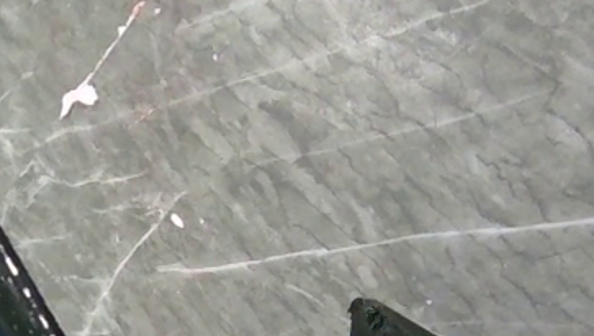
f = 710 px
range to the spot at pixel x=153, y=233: 34.8 cm.
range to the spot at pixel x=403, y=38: 25.9 cm.
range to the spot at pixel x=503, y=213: 25.5 cm.
